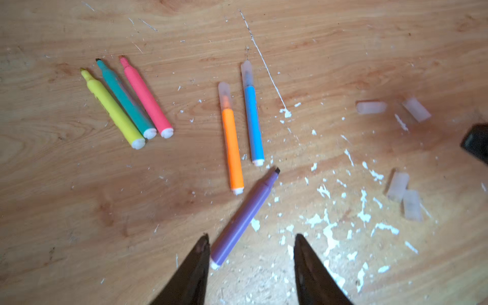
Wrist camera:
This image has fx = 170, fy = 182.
Is it wrong to say the yellow pen at pixel (134,138) isn't to the right of the blue pen at pixel (246,68)?
Options: yes | no
no

After a horizontal mirror of the image, is the blue pen at pixel (246,68) found to the right or left of the pink pen at pixel (138,84)?
Options: right | left
left

Horizontally speaking, is the pink pen at pixel (138,84) between the orange pen at pixel (236,177) and the right edge of the image?
Options: no | yes
no

If I add a logo on one half, which half makes it overlap the yellow pen at pixel (134,138), right or left?
Options: left | right
left

